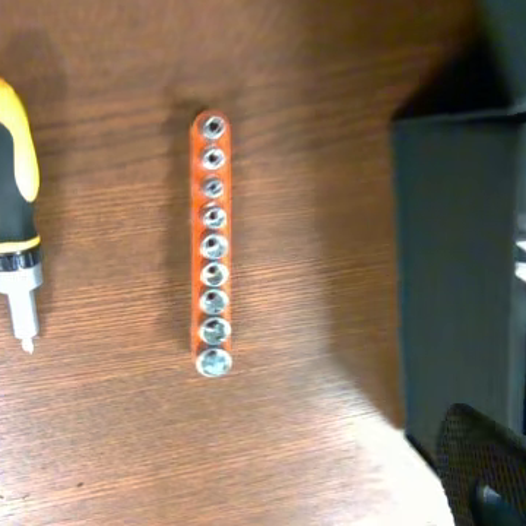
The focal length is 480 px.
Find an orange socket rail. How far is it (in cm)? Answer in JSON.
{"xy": [209, 132], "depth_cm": 19.7}
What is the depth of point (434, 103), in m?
0.224
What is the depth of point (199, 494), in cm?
26.8
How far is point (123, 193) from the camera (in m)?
0.216
